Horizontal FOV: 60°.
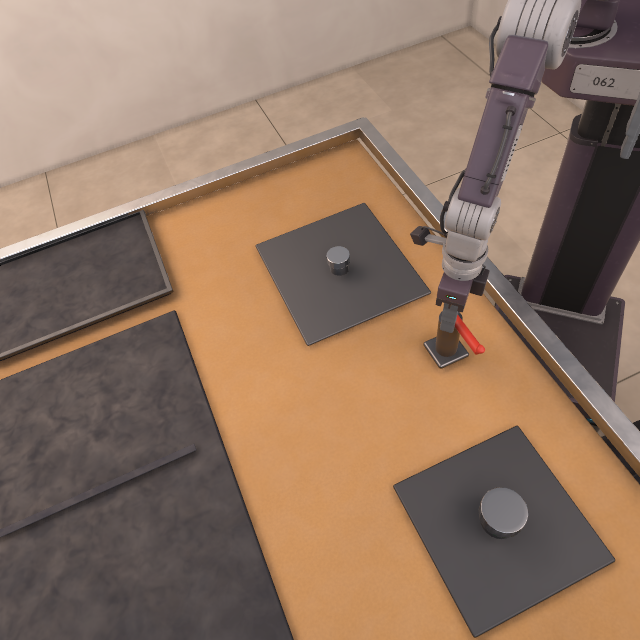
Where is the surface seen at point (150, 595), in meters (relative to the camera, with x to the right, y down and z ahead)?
(-0.279, 0.453, 0.913)

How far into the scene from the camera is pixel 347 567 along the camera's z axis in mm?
916

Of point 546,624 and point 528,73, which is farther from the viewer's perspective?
point 546,624

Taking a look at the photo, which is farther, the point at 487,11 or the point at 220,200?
the point at 487,11

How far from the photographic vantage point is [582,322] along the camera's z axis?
178.9 cm

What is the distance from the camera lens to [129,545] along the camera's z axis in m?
0.964

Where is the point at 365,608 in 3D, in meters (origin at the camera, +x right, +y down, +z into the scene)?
(0.072, 0.457, 0.879)

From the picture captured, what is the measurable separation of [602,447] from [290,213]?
2.873 feet

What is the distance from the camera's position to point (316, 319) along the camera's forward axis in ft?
3.954

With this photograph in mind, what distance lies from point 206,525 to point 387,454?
0.345 metres

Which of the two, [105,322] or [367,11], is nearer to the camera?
[105,322]

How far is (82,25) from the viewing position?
251.3 centimetres

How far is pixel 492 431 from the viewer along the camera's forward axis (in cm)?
102.6

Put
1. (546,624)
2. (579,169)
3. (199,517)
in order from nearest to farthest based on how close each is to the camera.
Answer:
(546,624) → (199,517) → (579,169)

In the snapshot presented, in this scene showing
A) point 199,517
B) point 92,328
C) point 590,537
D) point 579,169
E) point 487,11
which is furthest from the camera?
point 487,11

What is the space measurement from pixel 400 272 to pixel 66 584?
2.901 ft

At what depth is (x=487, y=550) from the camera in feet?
2.960

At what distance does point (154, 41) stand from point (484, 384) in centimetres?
245.2

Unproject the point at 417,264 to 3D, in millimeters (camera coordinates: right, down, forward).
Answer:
(224, -128, 1276)

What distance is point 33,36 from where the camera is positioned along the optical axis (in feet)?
8.092

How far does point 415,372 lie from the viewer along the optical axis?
1.114 metres

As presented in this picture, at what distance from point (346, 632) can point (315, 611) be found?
57mm

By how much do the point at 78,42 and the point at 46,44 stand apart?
13.7cm
